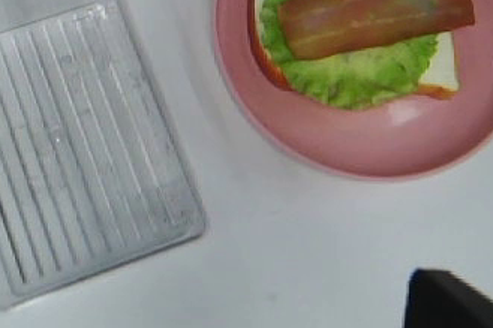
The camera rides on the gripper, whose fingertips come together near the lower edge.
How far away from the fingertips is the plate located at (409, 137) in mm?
399 millimetres.
